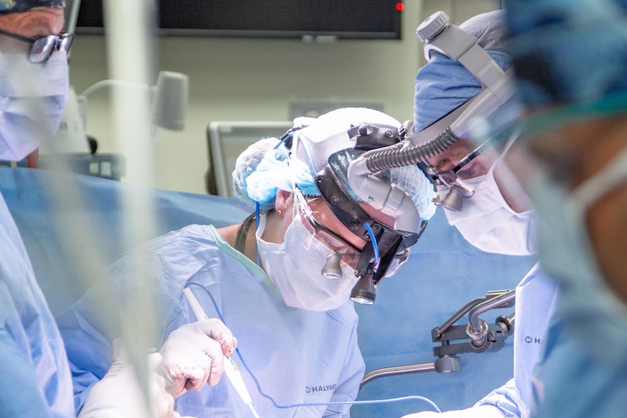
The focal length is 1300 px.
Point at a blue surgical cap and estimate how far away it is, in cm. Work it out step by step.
Position in the image: (453, 75)
Edge pixels: (413, 128), (503, 12)
Size in pixels = √((503 − 413)² + (128 − 12)²) = 147 px
True size ≈ 16.6 cm
Depth = focal length × true size ÷ size in pixels = 1300 × 16.6 ÷ 147 = 146.8 cm
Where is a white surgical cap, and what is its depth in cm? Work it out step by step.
Position in the image: (315, 156)
Edge pixels: (236, 162), (414, 165)
Size in pixels = √((414 − 236)² + (165 − 162)²) = 178 px
True size ≈ 24.0 cm
Depth = focal length × true size ÷ size in pixels = 1300 × 24.0 ÷ 178 = 175.3 cm
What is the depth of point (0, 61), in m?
1.421
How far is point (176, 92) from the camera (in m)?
1.222
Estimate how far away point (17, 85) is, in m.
1.416
